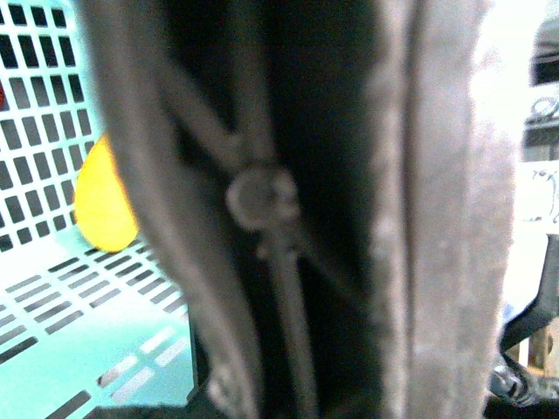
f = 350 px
camera-to-point at (97,304) distance: 25.7 centimetres
